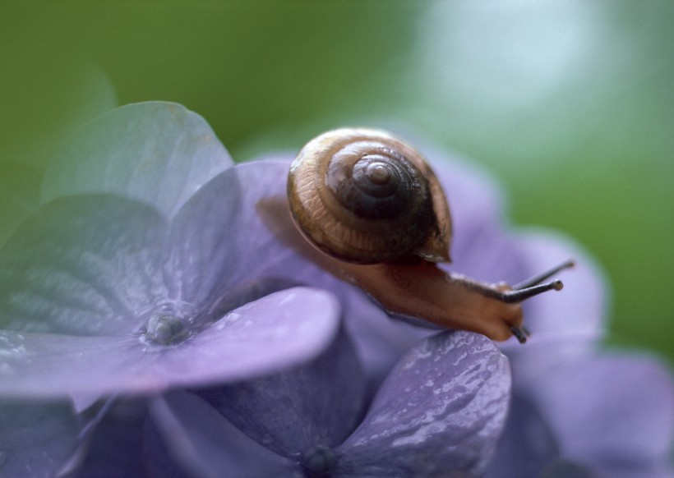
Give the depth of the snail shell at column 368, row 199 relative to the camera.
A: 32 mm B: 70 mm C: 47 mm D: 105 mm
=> D
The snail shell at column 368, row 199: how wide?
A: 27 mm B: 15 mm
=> B
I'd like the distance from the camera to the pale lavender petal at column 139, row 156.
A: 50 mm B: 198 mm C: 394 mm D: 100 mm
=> D
